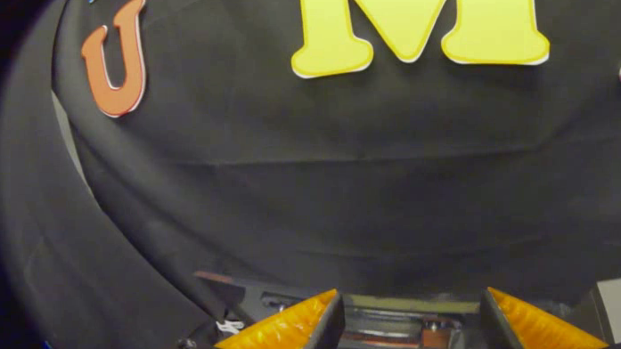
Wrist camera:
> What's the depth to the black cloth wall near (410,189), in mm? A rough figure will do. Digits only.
467
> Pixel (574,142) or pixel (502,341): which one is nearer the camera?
pixel (502,341)
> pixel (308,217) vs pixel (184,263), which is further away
pixel (184,263)
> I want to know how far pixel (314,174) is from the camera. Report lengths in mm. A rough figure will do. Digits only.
505
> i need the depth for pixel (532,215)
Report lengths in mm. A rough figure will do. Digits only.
422
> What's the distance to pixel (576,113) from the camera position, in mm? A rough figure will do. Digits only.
295
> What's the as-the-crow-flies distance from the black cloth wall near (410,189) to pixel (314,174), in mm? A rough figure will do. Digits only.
170
